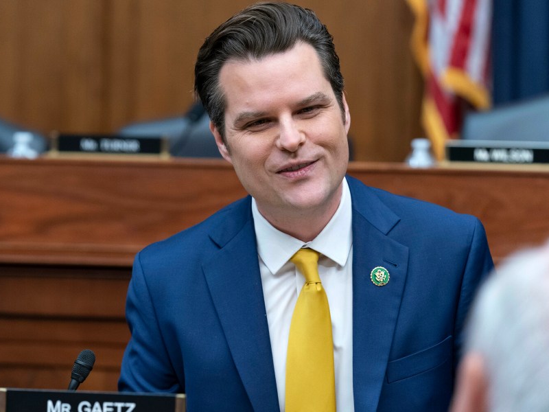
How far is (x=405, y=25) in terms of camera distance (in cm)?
904

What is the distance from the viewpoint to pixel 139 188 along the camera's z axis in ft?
16.7

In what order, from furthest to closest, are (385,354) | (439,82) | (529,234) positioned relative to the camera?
(439,82) → (529,234) → (385,354)

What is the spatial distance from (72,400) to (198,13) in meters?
6.81

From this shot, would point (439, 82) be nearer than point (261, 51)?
No

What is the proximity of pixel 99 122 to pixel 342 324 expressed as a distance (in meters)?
6.48

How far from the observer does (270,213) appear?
11.3 feet

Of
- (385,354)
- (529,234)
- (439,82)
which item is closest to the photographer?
(385,354)

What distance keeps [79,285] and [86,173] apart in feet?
1.36

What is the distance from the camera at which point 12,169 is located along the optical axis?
5131 mm

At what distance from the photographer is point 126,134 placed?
18.3ft

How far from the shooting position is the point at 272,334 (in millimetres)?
3352

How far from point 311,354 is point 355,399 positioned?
0.39 ft

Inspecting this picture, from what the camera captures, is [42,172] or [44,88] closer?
[42,172]

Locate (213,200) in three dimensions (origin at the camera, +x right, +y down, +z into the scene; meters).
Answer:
(-0.18, -0.02, 5.02)

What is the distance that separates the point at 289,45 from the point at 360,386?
0.70 meters

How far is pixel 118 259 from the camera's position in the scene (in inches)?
193

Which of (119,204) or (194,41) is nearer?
(119,204)

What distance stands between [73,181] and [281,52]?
1964 mm

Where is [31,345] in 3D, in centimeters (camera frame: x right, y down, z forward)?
(-72, 41, 485)

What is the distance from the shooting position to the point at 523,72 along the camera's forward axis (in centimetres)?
820

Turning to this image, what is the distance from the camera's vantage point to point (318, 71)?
131 inches

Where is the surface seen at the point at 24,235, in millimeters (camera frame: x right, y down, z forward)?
(-769, 92, 5068)
